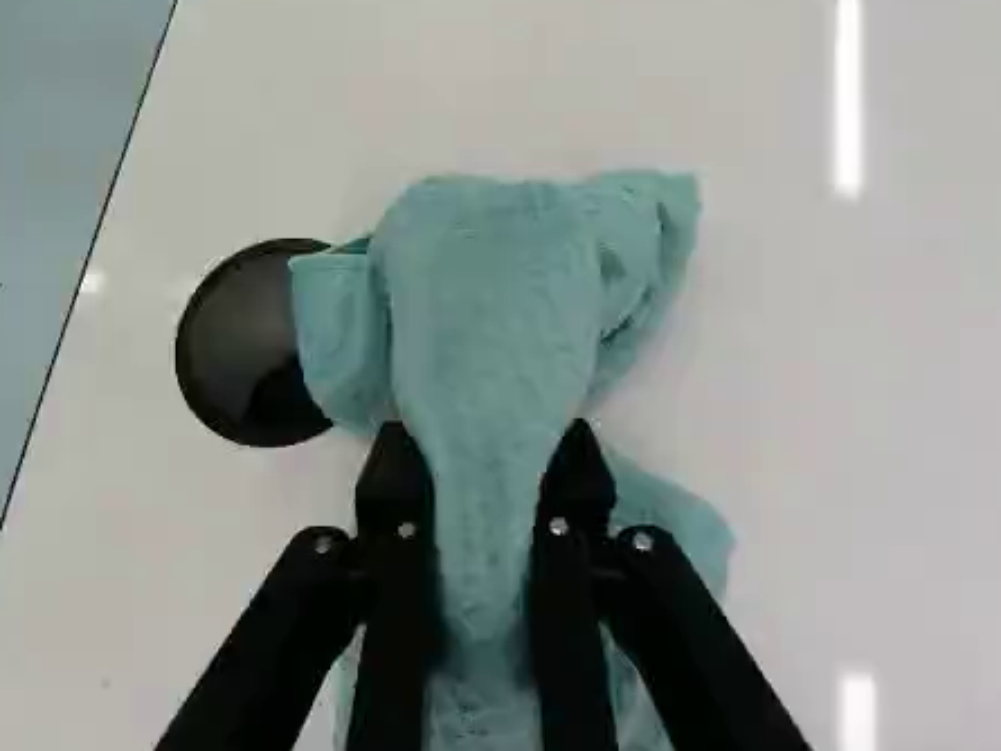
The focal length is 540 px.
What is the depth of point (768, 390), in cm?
20.7
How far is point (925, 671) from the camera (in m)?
0.178
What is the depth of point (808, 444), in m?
0.201
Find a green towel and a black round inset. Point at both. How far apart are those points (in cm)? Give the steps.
Green towel: at (493, 304), depth ≈ 13.2 cm
Black round inset: at (239, 372), depth ≈ 22.1 cm
Difference in the image plane ≈ 10.5 cm
Depth difference = 22.1 − 13.2 = 8.9 cm
Distance = √(difference in the image plane² + depth difference²) = √(10.5² + 8.9²) = 13.8 cm
